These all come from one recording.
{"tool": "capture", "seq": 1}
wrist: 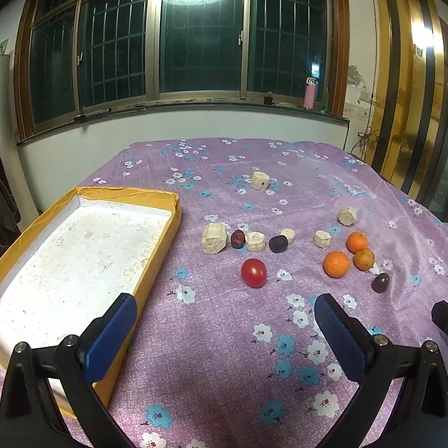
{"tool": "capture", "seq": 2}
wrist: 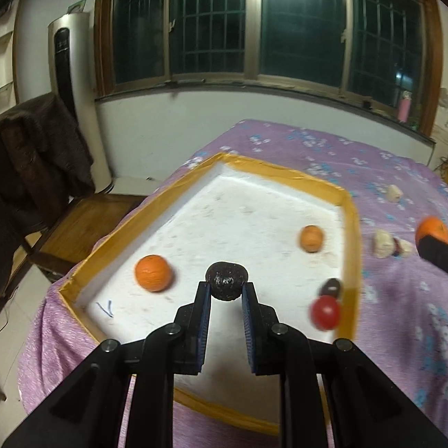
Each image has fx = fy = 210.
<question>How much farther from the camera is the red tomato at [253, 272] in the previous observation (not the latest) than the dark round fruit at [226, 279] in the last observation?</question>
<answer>9.9 cm</answer>
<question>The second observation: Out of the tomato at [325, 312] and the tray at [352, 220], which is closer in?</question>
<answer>The tomato</answer>
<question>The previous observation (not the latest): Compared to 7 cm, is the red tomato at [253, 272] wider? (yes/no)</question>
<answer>No</answer>
